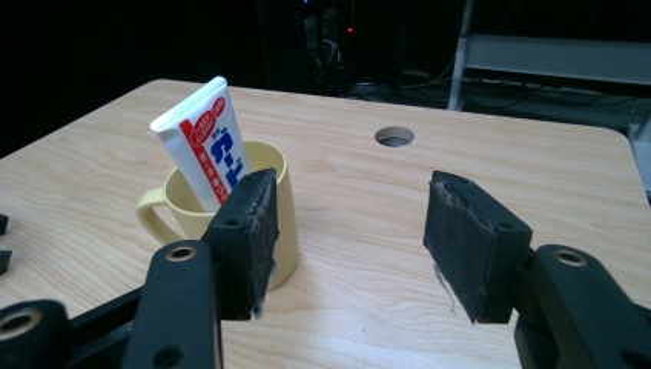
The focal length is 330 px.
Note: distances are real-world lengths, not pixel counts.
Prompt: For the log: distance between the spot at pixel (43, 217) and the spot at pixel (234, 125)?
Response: around 328 mm

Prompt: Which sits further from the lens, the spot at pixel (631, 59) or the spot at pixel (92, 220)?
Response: the spot at pixel (631, 59)

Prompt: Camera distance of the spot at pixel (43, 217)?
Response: around 388 mm

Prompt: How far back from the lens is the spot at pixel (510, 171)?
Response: around 353 mm

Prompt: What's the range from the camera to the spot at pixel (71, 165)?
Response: around 473 mm

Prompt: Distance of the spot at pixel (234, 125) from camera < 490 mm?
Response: yes

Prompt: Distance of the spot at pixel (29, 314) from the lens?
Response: around 55 mm

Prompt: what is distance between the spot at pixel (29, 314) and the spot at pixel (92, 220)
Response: around 382 mm

